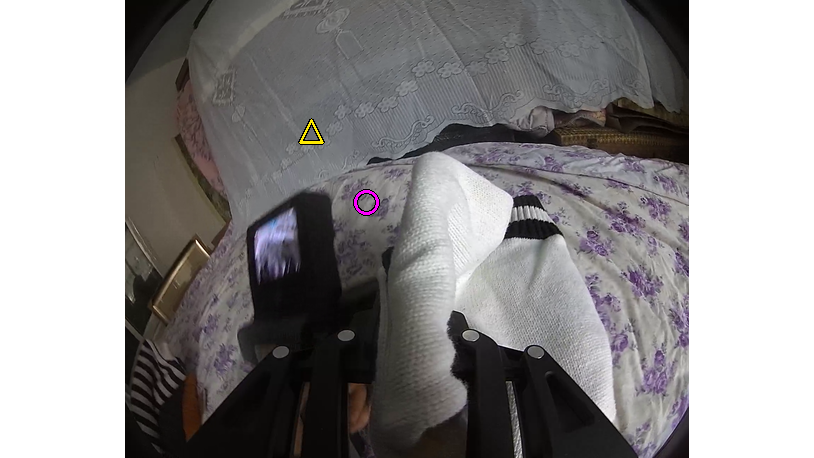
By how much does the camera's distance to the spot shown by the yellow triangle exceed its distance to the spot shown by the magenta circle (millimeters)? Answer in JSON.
{"estimate_mm": 147}
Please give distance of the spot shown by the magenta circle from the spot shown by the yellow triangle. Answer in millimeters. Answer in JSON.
{"estimate_mm": 349}
